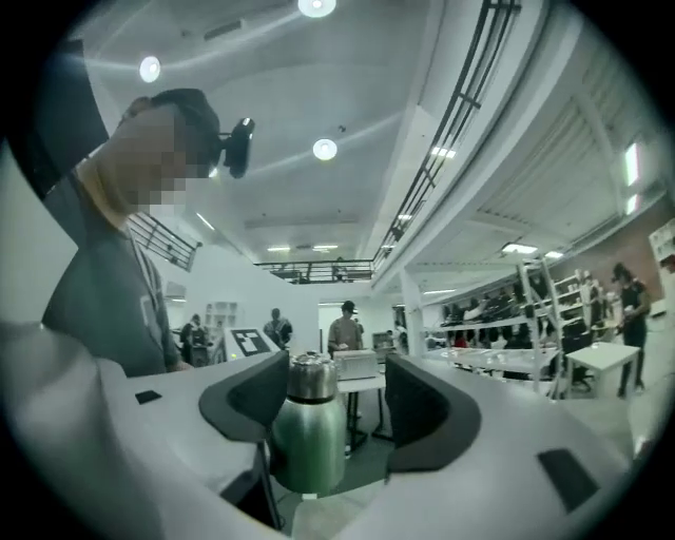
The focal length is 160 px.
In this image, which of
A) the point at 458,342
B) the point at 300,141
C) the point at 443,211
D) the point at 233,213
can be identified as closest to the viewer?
the point at 443,211

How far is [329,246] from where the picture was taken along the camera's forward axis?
8066 mm

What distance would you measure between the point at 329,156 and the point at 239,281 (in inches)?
150.60

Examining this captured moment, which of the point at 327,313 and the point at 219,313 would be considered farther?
the point at 327,313

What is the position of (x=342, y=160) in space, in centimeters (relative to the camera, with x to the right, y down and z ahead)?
(11.8, -302.6, 368.5)

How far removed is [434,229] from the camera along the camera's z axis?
1.969 m

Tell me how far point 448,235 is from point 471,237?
1.050 metres

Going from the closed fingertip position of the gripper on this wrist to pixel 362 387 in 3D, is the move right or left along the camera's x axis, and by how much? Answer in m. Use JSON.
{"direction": "right", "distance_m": 0.230}

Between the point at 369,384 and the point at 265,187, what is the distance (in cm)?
550.6

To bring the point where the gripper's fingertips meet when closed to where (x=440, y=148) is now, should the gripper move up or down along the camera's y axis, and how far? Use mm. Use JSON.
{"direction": "up", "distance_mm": 1866}

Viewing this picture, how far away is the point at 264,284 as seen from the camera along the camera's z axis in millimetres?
3916

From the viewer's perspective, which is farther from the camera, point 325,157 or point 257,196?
point 257,196

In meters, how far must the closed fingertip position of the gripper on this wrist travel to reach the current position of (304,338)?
3.794

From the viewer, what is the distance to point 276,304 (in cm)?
376.3

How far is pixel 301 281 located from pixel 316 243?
2.633 metres

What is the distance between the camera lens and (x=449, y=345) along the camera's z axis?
7.953 ft

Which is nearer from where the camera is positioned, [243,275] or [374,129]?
[374,129]

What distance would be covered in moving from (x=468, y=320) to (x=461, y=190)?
4.866 feet

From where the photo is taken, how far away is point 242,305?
11.835ft

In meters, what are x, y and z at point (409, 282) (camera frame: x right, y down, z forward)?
(1.412, 0.138, 2.970)

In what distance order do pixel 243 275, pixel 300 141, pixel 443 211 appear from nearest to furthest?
pixel 443 211 → pixel 300 141 → pixel 243 275

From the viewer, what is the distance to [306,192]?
4.758 metres

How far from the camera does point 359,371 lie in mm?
1512

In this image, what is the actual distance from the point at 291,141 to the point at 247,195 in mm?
2489

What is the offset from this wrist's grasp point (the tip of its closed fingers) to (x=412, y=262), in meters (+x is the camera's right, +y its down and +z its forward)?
(1.421, -0.299, 2.726)

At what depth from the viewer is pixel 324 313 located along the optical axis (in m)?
6.290

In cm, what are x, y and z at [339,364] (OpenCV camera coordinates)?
(1.3, 92.7, 152.9)
